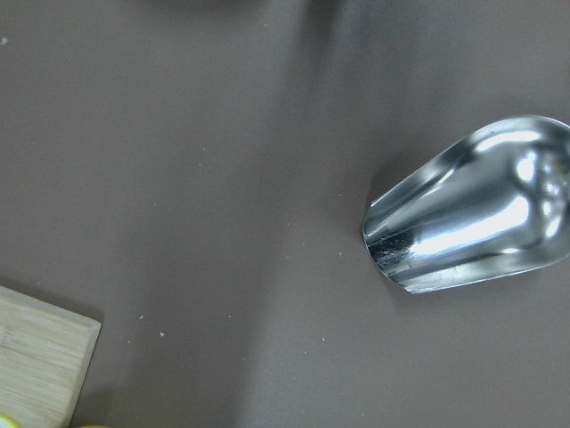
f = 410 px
Query: the depth at the point at (335,22)?
Result: 29.8 cm.
Query: Work out how far the point at (403,295) is from the camera's viewpoint.
Result: 29.7 cm.
Query: Length of the straight line joining the point at (403,295) and the point at (335,22)?
Result: 20.3 cm.
Query: What distance separates the point at (549,176) from the point at (276,349)?
Result: 21.9 cm.
Query: The point at (120,138) closer than 70 cm to the lens?
Result: Yep.
Query: Depth reading at the point at (164,171)?
Result: 30.2 cm.
Query: Can you tell how far the point at (276,349) is from the camera?
Result: 30.0 cm.
